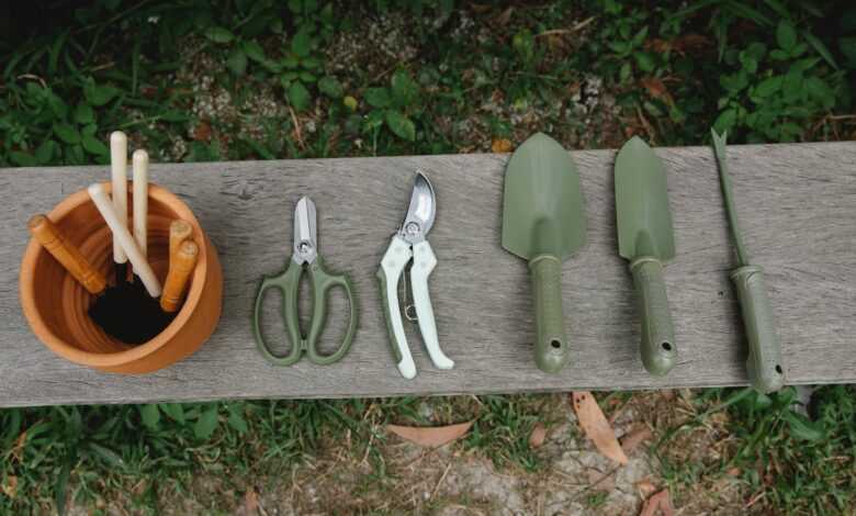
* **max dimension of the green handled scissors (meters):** 0.162
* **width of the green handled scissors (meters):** 0.096
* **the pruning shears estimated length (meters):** 0.206
